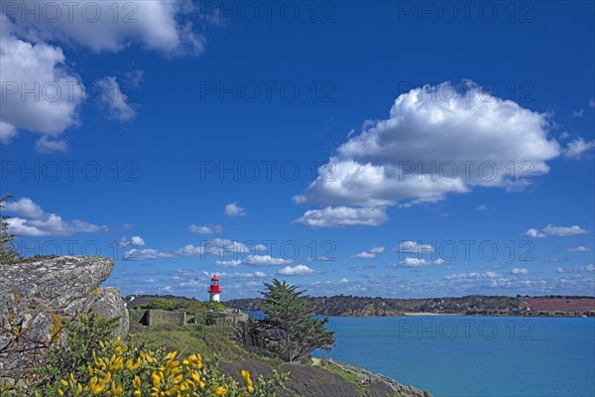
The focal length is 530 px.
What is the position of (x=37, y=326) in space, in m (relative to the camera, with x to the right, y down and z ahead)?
(-3.83, 1.87, 7.85)

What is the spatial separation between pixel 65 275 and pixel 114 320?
3.91 meters

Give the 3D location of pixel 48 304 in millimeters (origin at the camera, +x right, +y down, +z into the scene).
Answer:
(-3902, 1652, 8352)

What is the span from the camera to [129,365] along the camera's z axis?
4137 millimetres

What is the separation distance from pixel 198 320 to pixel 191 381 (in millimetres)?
31245

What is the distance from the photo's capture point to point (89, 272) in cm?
945

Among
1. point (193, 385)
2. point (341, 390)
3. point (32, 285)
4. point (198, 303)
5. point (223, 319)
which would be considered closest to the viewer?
point (193, 385)

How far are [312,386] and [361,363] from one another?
45.8m

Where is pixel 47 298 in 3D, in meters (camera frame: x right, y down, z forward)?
(-3.95, 1.57, 8.41)

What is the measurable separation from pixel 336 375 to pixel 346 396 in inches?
110

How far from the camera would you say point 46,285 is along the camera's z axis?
8.52 meters

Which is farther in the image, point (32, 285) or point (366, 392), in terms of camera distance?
point (366, 392)

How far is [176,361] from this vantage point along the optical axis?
418cm

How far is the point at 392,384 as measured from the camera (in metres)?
30.4

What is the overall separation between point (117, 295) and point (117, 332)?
87 centimetres

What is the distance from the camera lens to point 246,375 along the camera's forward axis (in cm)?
398

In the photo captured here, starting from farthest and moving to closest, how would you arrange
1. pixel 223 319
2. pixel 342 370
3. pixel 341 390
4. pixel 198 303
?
pixel 198 303
pixel 223 319
pixel 342 370
pixel 341 390

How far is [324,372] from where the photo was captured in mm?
22453

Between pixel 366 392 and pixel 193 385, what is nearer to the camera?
pixel 193 385

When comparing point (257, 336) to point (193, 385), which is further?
point (257, 336)

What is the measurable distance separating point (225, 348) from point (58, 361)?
23868mm

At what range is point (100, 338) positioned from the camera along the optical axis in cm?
508

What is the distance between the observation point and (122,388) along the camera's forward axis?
13.1ft
